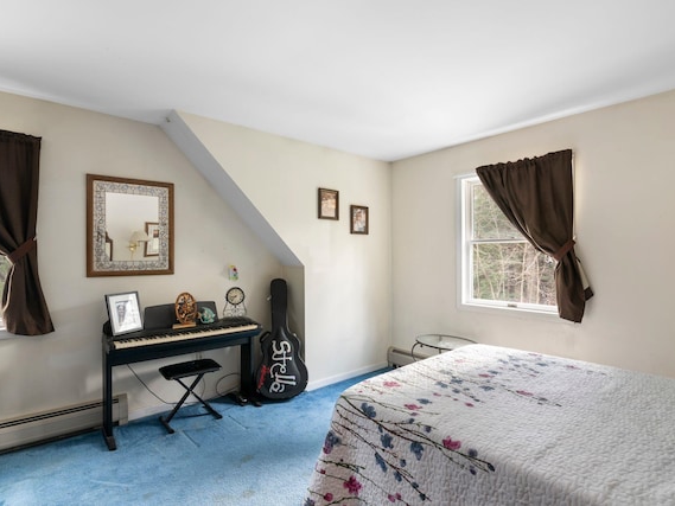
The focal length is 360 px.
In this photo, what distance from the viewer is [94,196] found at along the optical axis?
2718 millimetres

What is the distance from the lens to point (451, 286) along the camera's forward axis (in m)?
3.65

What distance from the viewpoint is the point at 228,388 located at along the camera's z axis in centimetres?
337

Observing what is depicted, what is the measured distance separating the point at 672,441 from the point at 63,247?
3509 millimetres

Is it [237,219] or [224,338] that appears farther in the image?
[237,219]

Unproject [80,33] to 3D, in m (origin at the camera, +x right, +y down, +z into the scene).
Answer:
(-1.27, -1.09, 1.78)

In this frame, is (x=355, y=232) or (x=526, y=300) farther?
(x=355, y=232)

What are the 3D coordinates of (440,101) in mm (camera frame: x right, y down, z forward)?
(740, -1089, 2587)

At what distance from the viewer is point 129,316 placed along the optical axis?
2.70 metres

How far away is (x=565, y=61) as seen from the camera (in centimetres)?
204

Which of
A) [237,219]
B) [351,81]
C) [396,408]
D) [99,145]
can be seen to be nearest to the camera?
[396,408]

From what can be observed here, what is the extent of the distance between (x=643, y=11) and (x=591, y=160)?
1298 mm

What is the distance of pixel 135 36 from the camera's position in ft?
5.94

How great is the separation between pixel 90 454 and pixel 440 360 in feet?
7.66

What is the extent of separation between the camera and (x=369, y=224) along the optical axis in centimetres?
407

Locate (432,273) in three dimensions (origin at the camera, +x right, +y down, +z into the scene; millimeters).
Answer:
(1007, 214, 3830)

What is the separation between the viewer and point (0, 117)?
241 centimetres

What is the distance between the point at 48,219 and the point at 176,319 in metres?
1.15

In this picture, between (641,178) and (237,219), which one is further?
(237,219)

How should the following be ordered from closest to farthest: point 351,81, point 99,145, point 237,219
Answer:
point 351,81
point 99,145
point 237,219

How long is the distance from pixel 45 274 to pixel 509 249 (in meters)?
3.75

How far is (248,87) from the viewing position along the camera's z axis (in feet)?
7.76

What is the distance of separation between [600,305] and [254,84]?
2.94 m
